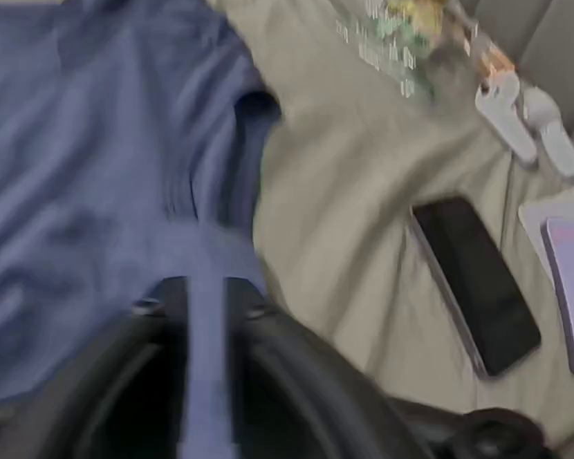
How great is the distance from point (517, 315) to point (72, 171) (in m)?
0.377

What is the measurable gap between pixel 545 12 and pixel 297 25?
1.344 feet

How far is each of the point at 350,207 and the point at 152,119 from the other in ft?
0.591

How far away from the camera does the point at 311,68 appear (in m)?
0.422

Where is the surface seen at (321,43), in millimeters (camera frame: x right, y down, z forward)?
(50, -230, 456)

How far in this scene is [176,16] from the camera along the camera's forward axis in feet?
1.278

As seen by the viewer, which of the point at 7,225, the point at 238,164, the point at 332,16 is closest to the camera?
the point at 7,225

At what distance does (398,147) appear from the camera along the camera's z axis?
0.384 metres

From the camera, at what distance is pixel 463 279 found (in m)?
0.312

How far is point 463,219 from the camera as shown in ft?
1.140

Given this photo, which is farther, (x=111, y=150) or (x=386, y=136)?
(x=386, y=136)

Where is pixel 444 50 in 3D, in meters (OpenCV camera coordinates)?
(0.247, -0.247, 0.522)

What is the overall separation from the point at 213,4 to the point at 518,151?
17.21 inches

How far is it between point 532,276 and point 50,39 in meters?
0.536

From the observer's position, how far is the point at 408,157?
1.245 ft

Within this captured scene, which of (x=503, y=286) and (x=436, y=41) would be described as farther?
(x=436, y=41)

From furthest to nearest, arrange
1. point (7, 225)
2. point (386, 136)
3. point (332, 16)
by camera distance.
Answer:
point (332, 16) > point (386, 136) > point (7, 225)

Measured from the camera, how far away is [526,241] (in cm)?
36.1

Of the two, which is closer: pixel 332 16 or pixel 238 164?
pixel 238 164

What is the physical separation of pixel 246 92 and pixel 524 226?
1.027 ft

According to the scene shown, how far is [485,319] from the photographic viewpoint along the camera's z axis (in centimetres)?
29.7

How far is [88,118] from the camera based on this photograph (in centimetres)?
28.1

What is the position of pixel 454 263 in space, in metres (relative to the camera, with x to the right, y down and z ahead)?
(0.139, 0.035, 0.317)
